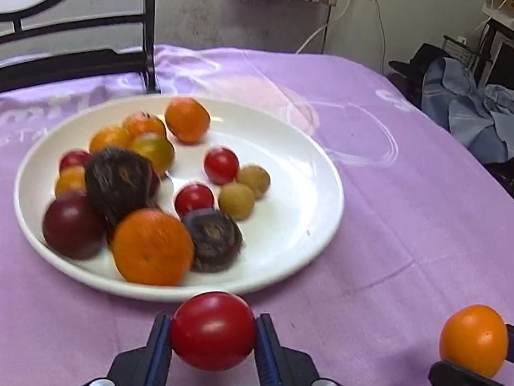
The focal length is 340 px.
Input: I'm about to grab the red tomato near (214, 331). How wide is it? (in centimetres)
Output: around 2.9 centimetres
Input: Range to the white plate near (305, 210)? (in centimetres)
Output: around 25.7 centimetres
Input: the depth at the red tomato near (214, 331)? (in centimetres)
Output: around 10.8 centimetres
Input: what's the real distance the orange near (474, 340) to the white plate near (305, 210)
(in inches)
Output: around 6.5 inches
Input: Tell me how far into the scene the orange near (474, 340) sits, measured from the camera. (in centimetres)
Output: around 11.2 centimetres
